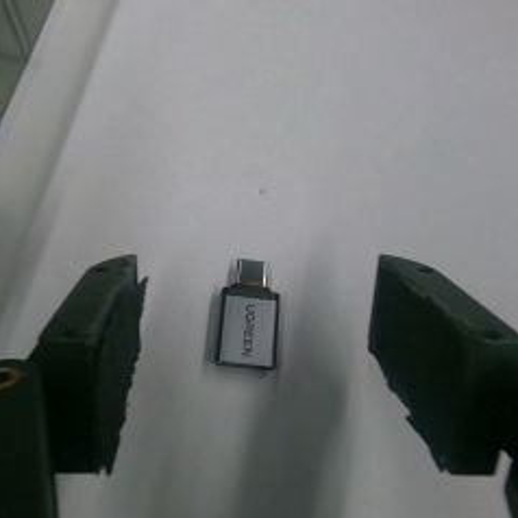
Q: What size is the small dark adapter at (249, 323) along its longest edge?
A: 2.7 cm
